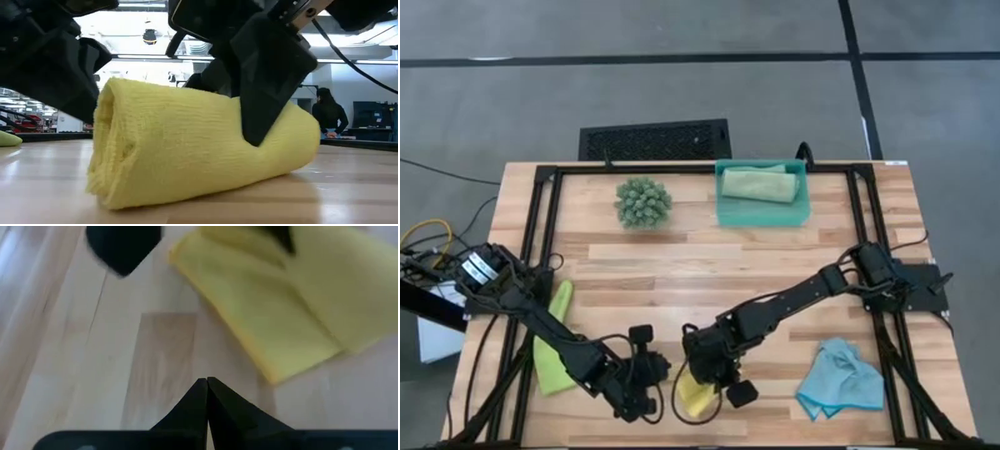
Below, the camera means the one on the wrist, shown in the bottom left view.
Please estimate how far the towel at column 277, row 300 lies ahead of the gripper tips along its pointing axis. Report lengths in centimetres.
5.7 centimetres.
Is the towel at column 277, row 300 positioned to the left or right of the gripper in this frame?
Right.
